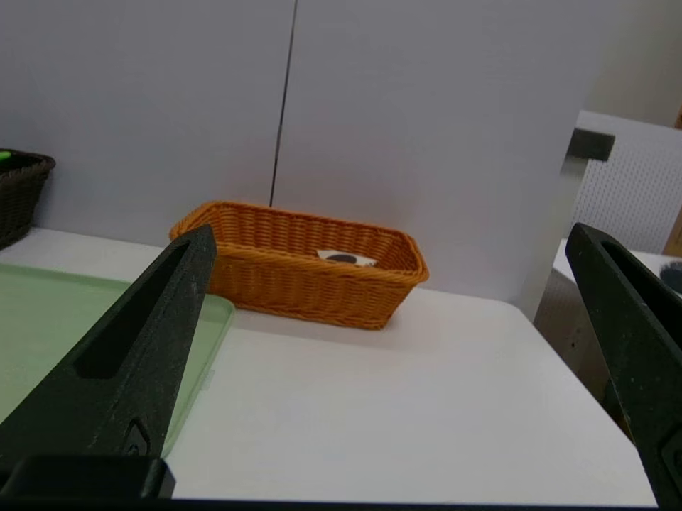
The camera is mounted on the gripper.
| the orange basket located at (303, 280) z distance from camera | 513 millimetres |
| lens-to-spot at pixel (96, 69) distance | 610 millimetres |
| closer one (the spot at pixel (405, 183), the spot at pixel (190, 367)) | the spot at pixel (190, 367) |
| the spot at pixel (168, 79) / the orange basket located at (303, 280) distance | 337 millimetres |
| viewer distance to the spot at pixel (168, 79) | 613 millimetres |
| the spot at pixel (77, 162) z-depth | 653 millimetres |
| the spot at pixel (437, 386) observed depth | 467 millimetres |
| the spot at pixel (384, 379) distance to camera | 462 millimetres |
